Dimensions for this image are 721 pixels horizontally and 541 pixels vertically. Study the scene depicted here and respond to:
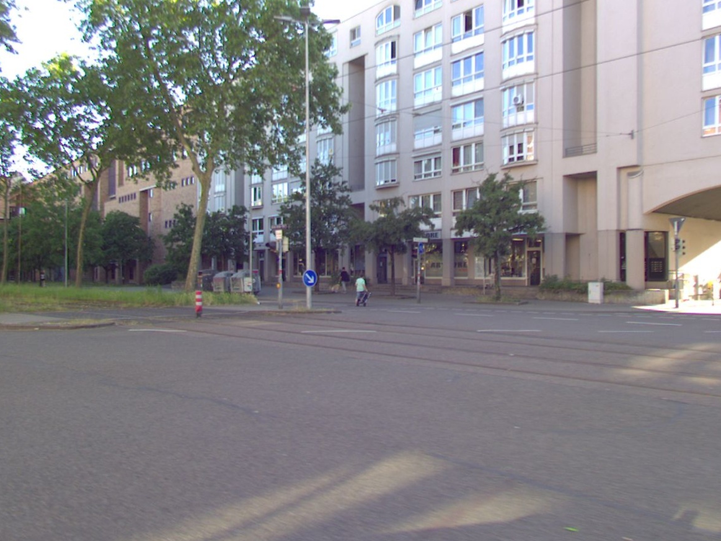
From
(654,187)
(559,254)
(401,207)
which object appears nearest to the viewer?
(654,187)

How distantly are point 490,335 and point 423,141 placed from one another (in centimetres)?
2911

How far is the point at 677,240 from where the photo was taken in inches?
1102

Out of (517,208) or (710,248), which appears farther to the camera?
(710,248)

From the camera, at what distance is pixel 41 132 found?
125ft

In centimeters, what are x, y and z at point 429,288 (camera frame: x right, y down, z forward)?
(443, 109, 3976)

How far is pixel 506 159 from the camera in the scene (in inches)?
1397

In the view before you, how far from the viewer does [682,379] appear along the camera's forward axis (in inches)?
323

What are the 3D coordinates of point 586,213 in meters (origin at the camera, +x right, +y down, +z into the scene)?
(12.35, -3.03, 34.20)

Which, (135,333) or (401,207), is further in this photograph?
(401,207)

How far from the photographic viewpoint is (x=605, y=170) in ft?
103

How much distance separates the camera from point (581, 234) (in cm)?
3443

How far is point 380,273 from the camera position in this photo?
48.2m

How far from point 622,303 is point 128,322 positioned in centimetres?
2272

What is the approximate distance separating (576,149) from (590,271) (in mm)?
6527

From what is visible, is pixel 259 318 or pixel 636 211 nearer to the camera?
pixel 259 318

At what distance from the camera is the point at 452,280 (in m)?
39.3

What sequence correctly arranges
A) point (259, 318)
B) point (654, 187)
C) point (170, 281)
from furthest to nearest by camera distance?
point (170, 281)
point (654, 187)
point (259, 318)

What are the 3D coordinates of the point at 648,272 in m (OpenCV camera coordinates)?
(14.78, 0.07, 32.15)

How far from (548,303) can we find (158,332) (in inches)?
882

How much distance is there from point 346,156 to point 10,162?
985 inches

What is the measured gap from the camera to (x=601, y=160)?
3158 centimetres

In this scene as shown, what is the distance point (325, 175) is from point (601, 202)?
17.7 meters
